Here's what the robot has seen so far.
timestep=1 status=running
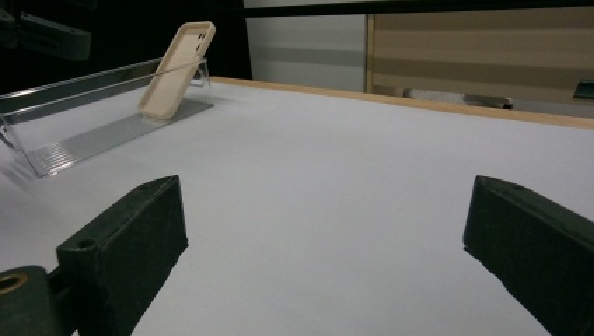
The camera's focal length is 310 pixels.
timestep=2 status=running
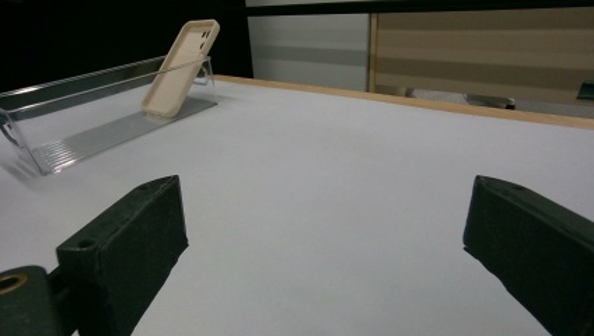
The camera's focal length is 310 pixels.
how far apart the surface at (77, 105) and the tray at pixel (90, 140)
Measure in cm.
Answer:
~4.3 cm
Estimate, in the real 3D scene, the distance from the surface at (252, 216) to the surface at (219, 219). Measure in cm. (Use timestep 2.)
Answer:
~2.7 cm
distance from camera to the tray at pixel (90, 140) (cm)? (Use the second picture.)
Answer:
~36.0 cm
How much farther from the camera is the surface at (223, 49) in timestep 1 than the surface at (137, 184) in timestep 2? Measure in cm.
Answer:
119.4 cm
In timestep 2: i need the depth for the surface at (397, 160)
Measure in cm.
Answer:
~30.3 cm
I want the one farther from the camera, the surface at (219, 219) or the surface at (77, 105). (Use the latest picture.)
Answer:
The surface at (77, 105)
